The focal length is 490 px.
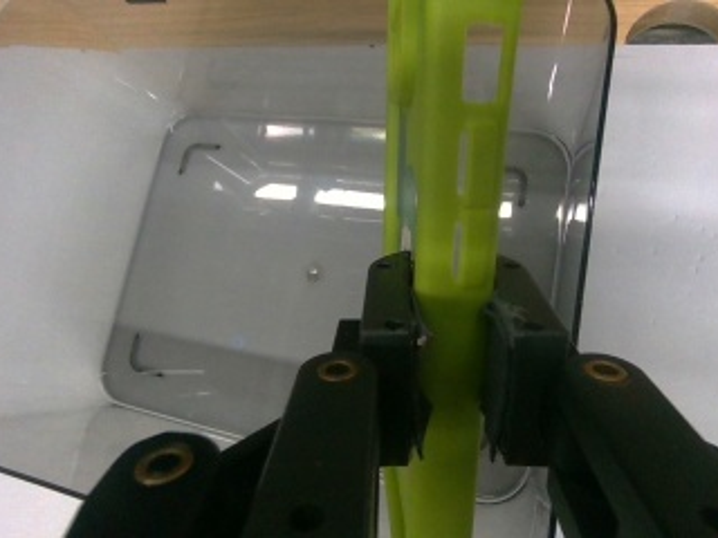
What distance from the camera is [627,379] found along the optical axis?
68 millimetres

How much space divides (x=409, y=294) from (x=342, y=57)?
7.92 inches

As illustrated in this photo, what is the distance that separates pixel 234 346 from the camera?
0.816ft

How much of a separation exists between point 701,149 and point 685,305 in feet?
0.224

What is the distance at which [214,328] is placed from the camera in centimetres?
25.4

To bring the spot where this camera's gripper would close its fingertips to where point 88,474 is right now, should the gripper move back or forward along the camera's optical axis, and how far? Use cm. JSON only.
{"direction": "forward", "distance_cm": 5.5}

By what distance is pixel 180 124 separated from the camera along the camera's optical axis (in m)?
0.286

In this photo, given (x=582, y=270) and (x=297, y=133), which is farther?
(x=297, y=133)

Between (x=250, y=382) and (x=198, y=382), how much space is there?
29 mm

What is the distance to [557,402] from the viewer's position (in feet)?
0.237

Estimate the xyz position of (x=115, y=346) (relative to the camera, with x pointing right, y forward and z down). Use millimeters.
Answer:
(-130, 271, 42)

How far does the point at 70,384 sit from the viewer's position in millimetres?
256

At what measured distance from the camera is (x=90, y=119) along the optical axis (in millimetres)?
245

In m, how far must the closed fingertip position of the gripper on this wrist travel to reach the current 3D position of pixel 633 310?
0.127

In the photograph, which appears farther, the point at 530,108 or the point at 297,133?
the point at 297,133

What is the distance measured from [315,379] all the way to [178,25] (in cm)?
19.1

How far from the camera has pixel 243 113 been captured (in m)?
0.274

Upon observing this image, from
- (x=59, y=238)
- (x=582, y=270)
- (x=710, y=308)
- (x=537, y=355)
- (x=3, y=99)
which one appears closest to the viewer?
(x=537, y=355)

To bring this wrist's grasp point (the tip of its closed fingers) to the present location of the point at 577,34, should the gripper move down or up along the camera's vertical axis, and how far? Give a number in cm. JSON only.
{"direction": "up", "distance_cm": 7.7}

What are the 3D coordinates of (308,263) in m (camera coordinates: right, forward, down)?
(-0.024, 0.244, -0.003)

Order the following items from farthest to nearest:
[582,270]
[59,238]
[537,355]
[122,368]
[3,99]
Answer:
1. [122,368]
2. [59,238]
3. [3,99]
4. [582,270]
5. [537,355]

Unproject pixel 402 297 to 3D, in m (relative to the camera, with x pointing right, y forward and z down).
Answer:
(0.008, 0.089, 0.005)

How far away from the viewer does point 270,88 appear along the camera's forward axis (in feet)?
0.867

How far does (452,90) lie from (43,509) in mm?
304

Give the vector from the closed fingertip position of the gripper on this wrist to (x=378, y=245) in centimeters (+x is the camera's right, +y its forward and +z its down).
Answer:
(-0.7, 12.3, -1.8)

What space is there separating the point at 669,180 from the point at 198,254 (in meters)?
0.230
